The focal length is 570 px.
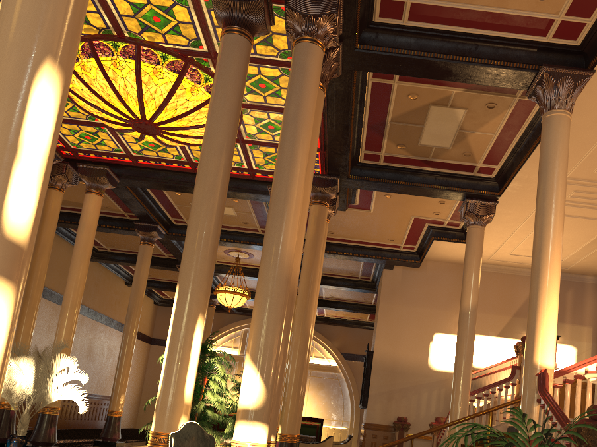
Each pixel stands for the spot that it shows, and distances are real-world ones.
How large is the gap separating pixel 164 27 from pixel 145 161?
4.76 metres

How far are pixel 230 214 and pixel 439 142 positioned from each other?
6.70 meters

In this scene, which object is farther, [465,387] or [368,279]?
[368,279]

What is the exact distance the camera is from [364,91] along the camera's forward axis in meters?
9.15

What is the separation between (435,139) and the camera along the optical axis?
1016 centimetres

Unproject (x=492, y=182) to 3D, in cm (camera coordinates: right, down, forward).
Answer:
(375, -81, 1119)

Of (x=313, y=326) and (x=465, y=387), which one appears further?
(x=313, y=326)

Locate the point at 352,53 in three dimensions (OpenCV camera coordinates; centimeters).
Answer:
(68, -215, 789)

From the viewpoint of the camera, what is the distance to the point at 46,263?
1236cm

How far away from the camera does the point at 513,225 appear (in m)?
13.5

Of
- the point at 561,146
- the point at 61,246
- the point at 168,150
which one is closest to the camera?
the point at 561,146

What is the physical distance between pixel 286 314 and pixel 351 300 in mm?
16431

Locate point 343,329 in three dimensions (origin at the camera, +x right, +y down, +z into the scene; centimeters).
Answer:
(222, 515, 2758)

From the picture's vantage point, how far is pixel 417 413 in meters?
15.5

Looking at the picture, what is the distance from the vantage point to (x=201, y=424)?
20.3 feet

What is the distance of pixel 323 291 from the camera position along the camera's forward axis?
22.0 meters

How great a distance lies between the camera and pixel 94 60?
912cm

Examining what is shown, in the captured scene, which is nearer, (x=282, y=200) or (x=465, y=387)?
(x=282, y=200)

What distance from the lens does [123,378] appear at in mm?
14723

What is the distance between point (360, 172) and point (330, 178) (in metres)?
0.60

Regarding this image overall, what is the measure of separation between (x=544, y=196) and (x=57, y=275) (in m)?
16.1

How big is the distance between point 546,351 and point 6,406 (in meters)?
10.1

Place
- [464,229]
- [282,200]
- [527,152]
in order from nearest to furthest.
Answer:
1. [282,200]
2. [527,152]
3. [464,229]
